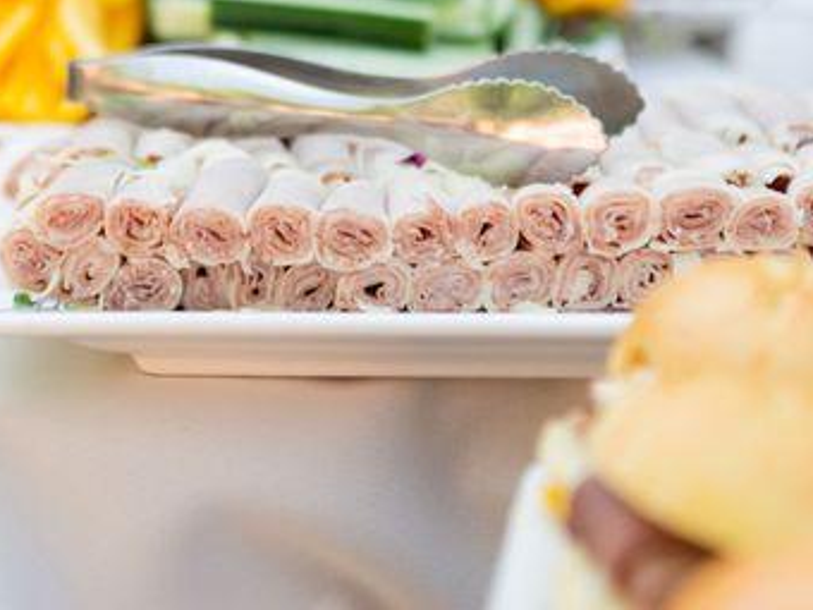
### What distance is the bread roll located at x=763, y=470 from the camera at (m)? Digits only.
0.602

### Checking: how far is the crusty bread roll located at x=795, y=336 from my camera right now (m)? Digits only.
0.641

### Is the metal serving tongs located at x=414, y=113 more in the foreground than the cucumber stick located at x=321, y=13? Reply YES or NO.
YES

